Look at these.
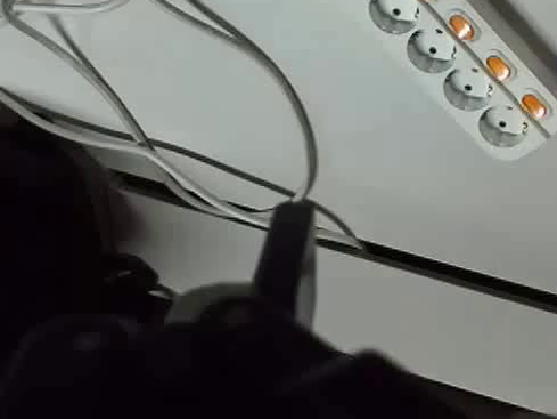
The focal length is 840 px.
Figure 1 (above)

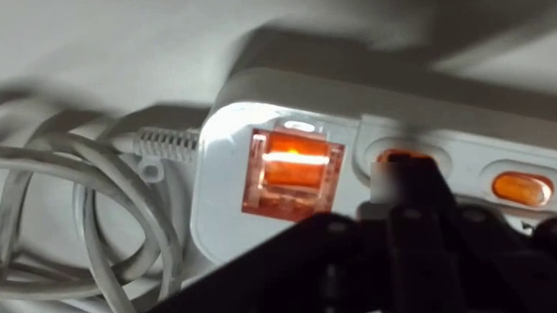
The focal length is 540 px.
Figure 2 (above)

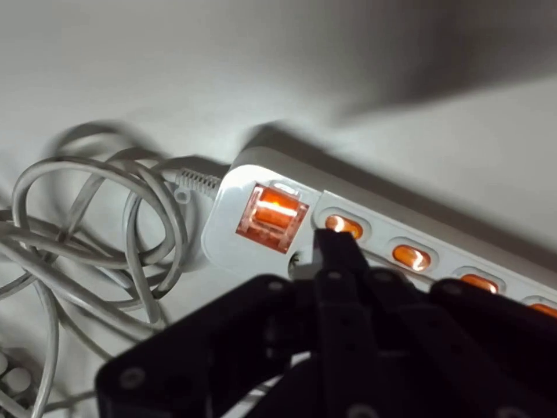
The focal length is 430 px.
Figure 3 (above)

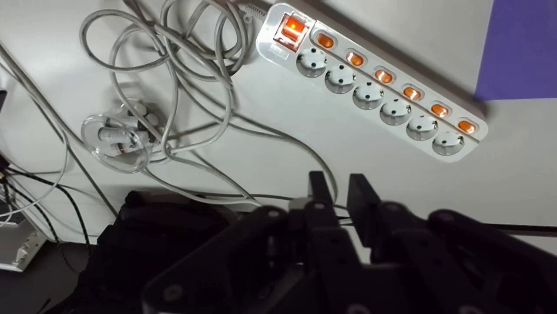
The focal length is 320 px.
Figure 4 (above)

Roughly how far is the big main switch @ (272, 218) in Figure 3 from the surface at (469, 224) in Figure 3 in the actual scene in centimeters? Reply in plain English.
From the big main switch @ (272, 218) in Figure 3 to the surface at (469, 224) in Figure 3 it is 13 cm.
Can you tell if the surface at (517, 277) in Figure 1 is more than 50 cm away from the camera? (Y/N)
Y
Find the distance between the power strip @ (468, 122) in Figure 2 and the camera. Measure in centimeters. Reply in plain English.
The distance between the lens and the power strip @ (468, 122) in Figure 2 is 19 cm.
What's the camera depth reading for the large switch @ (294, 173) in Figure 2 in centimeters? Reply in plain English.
By my estimate, the large switch @ (294, 173) in Figure 2 is 19 cm from the camera.
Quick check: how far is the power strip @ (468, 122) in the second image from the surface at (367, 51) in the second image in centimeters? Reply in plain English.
As the crow flies, the power strip @ (468, 122) in the second image to the surface at (367, 51) in the second image is 5 cm.
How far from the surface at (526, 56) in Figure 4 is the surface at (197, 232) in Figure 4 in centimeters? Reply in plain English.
The vector from the surface at (197, 232) in Figure 4 to the surface at (526, 56) in Figure 4 has a length of 59 cm.
